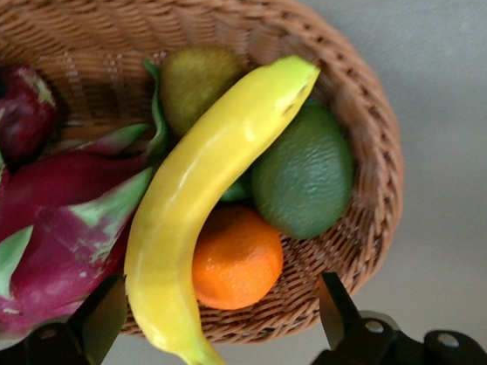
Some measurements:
Prompt: Robot self-check: advance 0.62 inches in gripper direction; still short of the banana at pixel (203, 208)? True or false?
Response: True.

Prompt: how far ahead of the gripper tips is the dragon fruit at pixel (51, 226) along its axis
Reply in plain English.
Response: Looking down the gripper's axis, the fingertips are behind the dragon fruit at pixel (51, 226) by 1.3 inches.

Prompt: how far left-right is the banana at pixel (203, 208) relative to the hand
Reply in plain English.
Response: Relative to the jaws, the side-to-side position of the banana at pixel (203, 208) is 0.5 inches to the left.

Prompt: how far left right up down to get on the dragon fruit at pixel (51, 226)
Reply in plain English.
Response: Getting the TCP in line with the dragon fruit at pixel (51, 226) takes 4.0 inches to the left and 0.6 inches up.

